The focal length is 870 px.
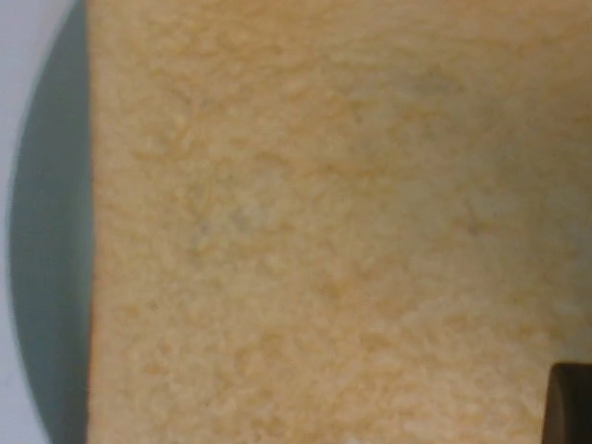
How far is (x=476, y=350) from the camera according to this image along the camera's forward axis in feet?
0.423

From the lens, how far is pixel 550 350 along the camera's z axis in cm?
12.6

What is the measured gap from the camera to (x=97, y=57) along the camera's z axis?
143 millimetres

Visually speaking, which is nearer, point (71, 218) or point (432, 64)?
point (432, 64)

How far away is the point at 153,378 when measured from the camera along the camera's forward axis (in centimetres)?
14.3

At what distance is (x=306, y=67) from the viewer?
0.441 ft

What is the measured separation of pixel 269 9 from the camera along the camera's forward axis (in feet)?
0.442

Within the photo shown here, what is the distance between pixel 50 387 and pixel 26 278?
0.024 metres

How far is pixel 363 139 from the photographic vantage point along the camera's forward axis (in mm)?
133

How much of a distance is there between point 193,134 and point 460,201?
0.044 m

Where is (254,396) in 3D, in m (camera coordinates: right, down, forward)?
(-0.006, 0.028, 0.139)

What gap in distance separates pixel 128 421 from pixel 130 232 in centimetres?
3.0

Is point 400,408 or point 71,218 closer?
point 400,408

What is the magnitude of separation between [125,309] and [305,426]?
0.034m

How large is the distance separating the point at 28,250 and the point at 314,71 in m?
0.086

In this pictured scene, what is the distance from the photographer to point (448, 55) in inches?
5.04

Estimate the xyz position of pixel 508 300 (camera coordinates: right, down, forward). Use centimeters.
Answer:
(3.2, 1.2, 12.7)

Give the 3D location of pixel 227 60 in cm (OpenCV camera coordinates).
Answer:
(-1.1, -2.5, 13.7)

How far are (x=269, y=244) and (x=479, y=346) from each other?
3.6 centimetres

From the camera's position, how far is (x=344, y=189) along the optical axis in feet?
0.439

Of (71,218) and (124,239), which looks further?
(71,218)
